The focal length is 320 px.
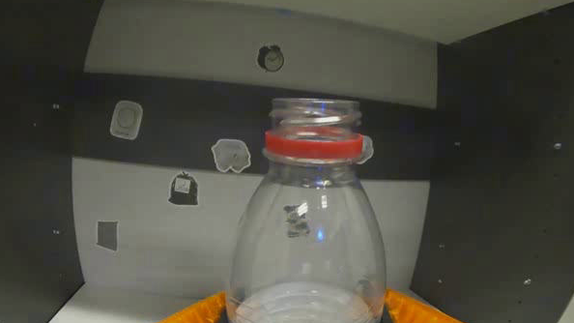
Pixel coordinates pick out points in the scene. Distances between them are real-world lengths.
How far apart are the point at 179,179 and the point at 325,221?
0.289 metres

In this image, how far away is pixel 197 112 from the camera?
34.5 centimetres

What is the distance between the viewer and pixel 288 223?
0.100 m

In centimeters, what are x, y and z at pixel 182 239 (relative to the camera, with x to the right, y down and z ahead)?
(-13.3, 11.3, 36.7)

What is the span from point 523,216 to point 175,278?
0.428m

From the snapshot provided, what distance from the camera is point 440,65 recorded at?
396mm

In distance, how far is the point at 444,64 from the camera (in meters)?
0.386

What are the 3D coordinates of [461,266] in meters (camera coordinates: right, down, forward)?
(0.220, 0.159, 0.332)

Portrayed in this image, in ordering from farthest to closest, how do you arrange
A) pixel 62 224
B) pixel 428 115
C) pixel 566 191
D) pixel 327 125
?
pixel 428 115, pixel 62 224, pixel 566 191, pixel 327 125

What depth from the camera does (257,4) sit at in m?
0.334

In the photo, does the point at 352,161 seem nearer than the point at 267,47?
Yes

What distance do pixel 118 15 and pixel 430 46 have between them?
0.438 m

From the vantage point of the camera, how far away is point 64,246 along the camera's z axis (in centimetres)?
29.1

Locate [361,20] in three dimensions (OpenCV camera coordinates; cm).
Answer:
(9.6, -20.6, 35.3)

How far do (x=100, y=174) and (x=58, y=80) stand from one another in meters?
0.138

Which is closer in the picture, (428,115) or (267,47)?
(267,47)

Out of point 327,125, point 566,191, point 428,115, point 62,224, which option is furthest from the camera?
point 428,115

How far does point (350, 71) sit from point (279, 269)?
33.5cm

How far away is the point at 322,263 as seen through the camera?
101 millimetres

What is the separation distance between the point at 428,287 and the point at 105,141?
1.617 ft

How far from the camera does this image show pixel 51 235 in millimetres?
263

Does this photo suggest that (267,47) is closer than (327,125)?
No

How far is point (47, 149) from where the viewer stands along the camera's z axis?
25.5 centimetres
